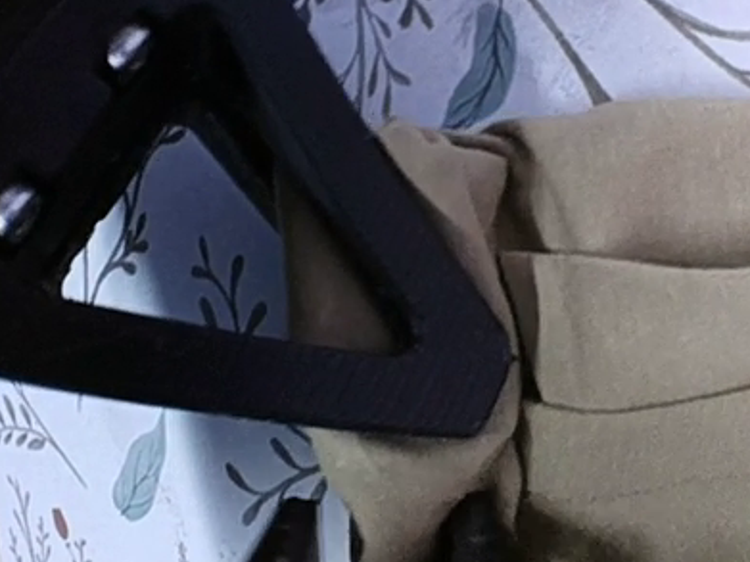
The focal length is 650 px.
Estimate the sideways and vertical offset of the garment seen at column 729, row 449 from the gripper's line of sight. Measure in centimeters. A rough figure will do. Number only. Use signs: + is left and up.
(-5, 2)
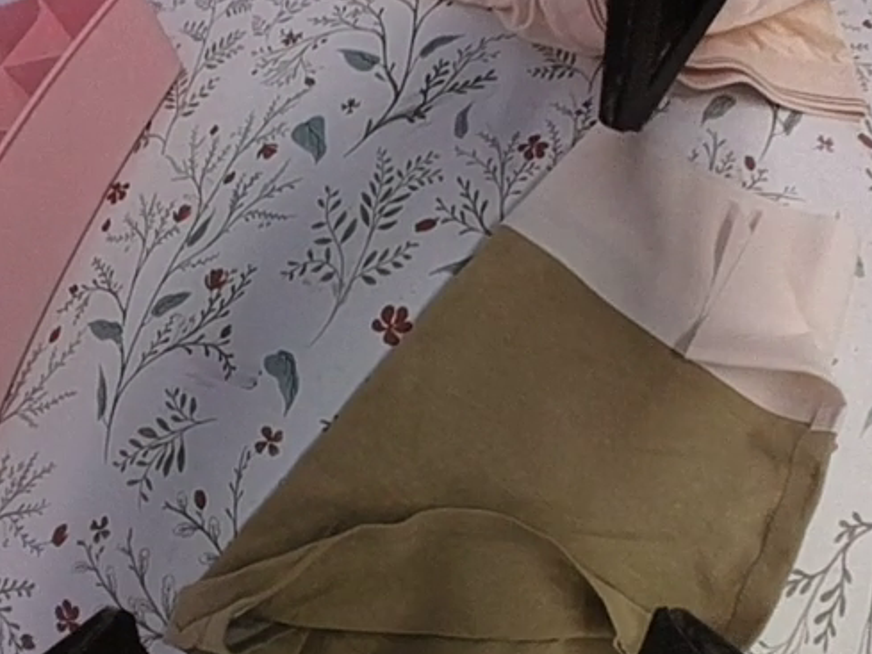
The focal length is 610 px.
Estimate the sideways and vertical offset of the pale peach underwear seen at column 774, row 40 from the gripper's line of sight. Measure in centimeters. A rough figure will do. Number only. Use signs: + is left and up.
(-20, 12)
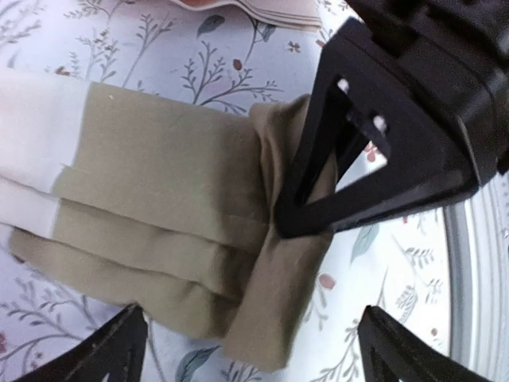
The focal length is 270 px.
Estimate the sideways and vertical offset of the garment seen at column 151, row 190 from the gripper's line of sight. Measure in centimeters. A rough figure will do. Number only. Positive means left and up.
(4, 4)
